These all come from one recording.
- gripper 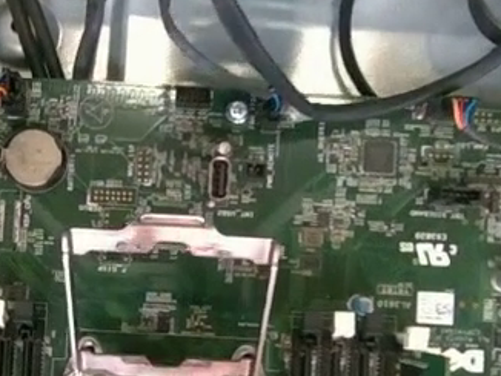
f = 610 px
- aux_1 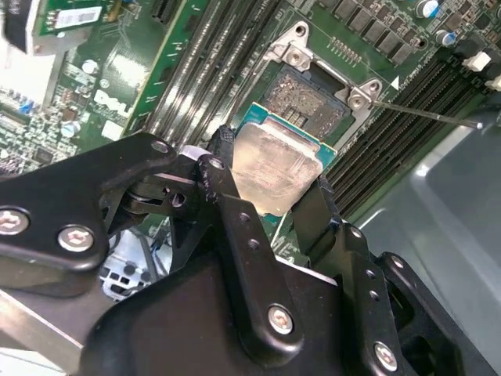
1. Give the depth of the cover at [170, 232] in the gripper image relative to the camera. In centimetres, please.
21.3 centimeters
